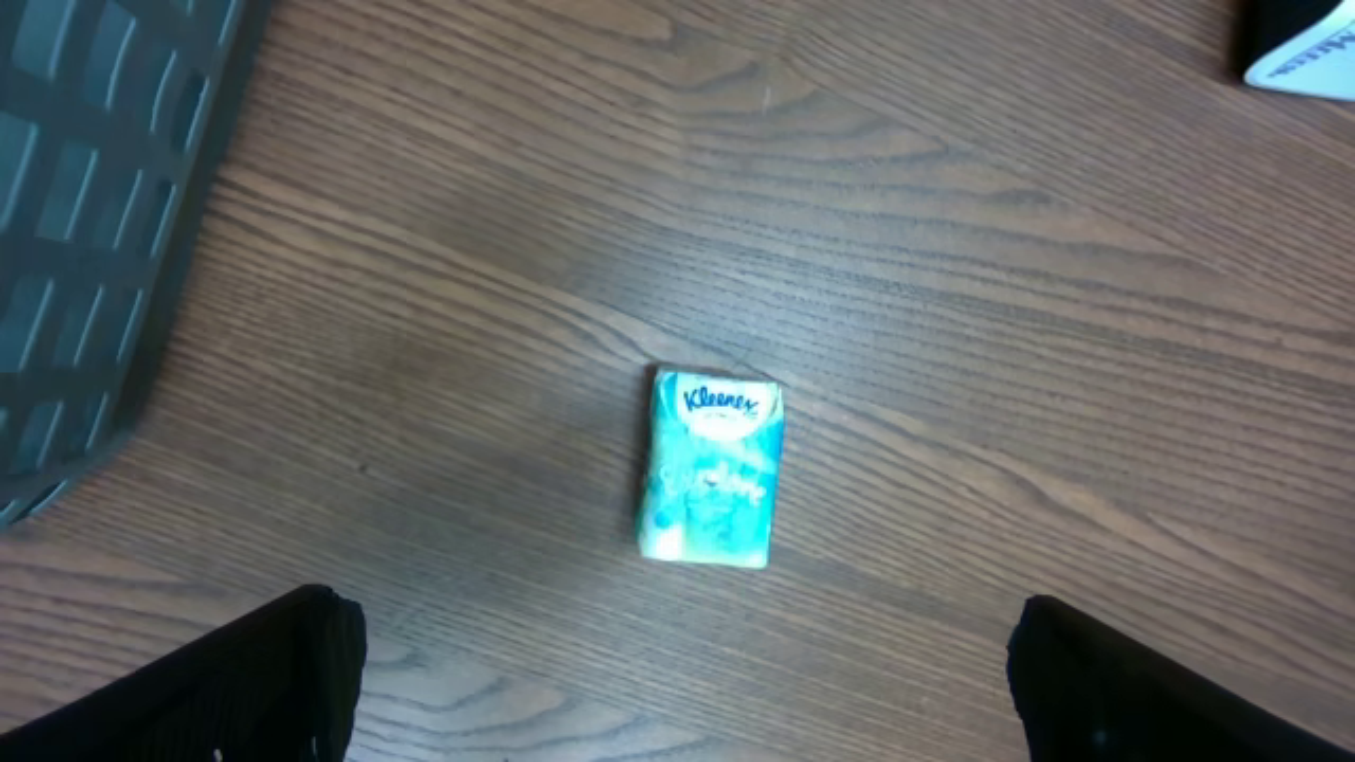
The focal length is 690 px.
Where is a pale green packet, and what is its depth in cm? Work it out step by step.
Position in the image: (708, 506)
Endpoints: (701, 562), (722, 374)
Apparent size = √((722 − 701)² + (562 − 374)²) = 189 px
Real size ≈ 7.4 cm
Distance from the camera = focal length × real size ÷ apparent size = 690 × 7.4 ÷ 189 = 27.0 cm
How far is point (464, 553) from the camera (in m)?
0.286
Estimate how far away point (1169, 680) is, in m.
0.068
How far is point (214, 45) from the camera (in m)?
0.218
